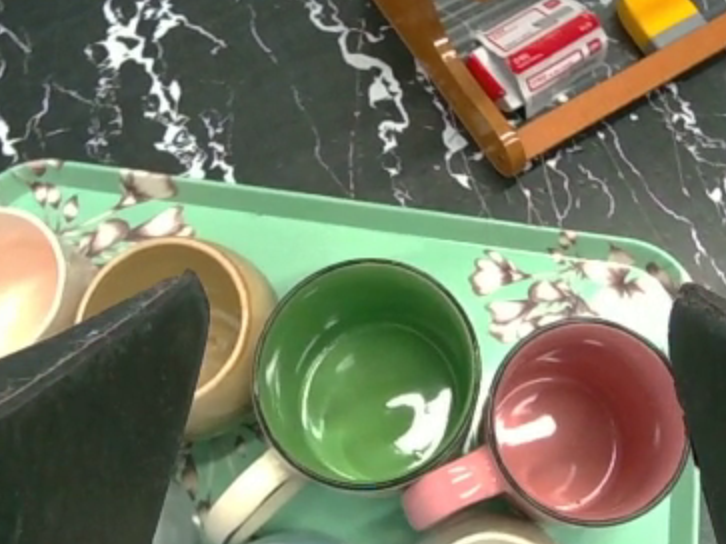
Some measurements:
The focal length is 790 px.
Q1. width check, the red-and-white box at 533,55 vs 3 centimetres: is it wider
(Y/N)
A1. Y

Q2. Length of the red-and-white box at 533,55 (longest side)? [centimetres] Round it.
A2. 8 centimetres

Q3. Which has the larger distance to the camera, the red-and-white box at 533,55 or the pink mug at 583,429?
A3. the red-and-white box

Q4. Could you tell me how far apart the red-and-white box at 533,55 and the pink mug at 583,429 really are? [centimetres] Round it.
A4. 23 centimetres

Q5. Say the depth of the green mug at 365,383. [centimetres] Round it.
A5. 44 centimetres

